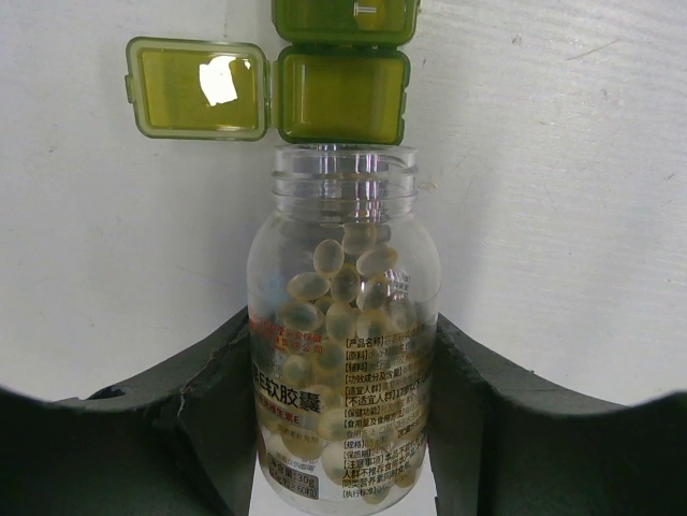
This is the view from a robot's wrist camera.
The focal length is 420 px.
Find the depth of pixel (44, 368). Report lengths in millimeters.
215

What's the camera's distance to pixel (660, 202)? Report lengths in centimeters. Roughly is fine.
15

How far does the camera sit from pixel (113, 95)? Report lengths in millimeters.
154

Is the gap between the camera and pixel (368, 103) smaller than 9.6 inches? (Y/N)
Y

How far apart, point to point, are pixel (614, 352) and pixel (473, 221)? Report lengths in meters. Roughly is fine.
0.09

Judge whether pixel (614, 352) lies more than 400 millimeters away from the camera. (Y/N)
N

